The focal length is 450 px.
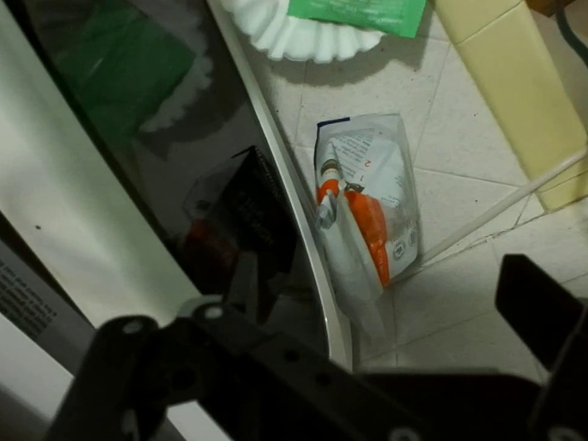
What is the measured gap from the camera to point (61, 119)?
0.159 meters

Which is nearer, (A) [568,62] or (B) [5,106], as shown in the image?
(B) [5,106]

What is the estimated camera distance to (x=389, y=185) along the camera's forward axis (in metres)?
0.316

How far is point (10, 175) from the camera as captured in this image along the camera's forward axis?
154mm

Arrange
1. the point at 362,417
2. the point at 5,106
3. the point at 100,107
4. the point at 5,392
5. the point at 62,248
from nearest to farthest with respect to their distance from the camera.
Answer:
the point at 362,417
the point at 5,106
the point at 62,248
the point at 5,392
the point at 100,107

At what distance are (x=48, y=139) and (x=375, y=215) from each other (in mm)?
204

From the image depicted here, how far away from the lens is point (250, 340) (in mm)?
98

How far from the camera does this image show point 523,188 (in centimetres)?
39.9

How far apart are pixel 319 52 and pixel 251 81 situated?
0.056 m

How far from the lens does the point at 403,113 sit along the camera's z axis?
38.2 cm

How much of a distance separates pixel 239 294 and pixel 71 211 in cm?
7.5

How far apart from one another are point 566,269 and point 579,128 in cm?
11.5

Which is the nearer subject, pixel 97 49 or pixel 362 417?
pixel 362 417

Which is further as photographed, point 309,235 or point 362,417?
point 309,235

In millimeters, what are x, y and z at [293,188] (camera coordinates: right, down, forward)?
(-1, -26, 374)

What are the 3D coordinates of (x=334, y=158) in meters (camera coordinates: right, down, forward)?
(0.028, -0.042, 0.310)

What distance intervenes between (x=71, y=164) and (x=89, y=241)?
0.028m

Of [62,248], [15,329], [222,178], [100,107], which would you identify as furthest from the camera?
[100,107]

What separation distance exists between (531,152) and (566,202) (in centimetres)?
6.1

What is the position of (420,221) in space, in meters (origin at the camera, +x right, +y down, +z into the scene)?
(0.122, 0.001, 0.436)

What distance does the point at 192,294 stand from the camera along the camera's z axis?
20.4cm

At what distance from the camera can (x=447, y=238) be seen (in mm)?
441

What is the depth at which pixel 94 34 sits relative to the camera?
0.360m
